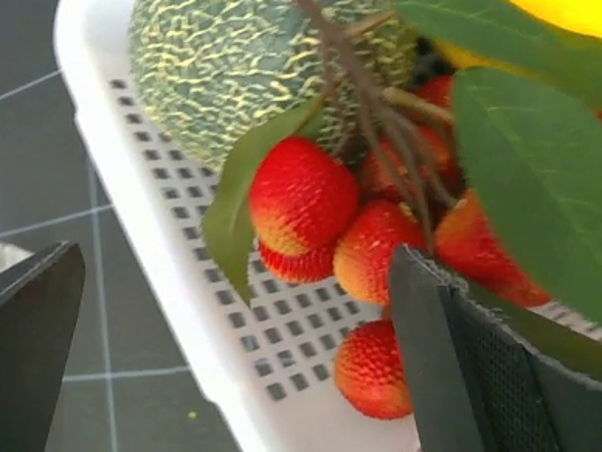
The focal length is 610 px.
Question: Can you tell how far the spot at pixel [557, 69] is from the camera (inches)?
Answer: 7.7

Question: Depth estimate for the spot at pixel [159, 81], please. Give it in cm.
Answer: 21.4

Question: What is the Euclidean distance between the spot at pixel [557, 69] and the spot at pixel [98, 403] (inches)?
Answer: 12.9

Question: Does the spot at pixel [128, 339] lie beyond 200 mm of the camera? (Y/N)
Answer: Y

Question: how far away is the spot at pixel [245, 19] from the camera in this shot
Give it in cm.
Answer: 19.7

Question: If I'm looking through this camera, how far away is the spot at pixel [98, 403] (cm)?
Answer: 38.6

